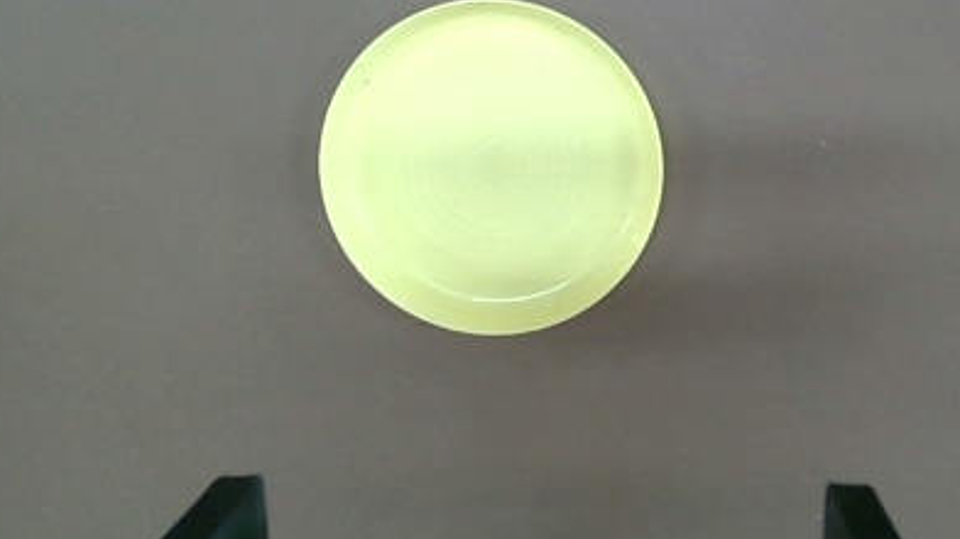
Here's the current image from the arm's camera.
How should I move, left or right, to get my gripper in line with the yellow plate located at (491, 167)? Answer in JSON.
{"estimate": "left"}
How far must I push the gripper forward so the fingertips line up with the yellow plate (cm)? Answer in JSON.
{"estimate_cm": 36.6}
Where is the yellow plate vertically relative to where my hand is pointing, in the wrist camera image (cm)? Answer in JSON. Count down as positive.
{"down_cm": -1.2}
